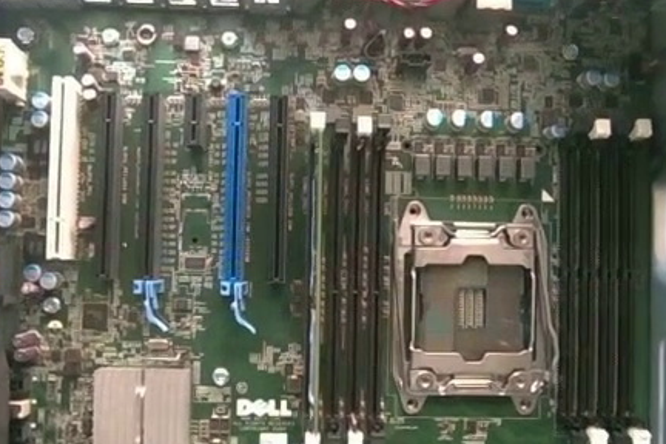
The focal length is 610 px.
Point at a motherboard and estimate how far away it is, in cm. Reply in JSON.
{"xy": [295, 222], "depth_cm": 29.8}
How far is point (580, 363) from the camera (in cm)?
29.7
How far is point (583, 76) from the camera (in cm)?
30.1
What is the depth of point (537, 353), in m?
0.30
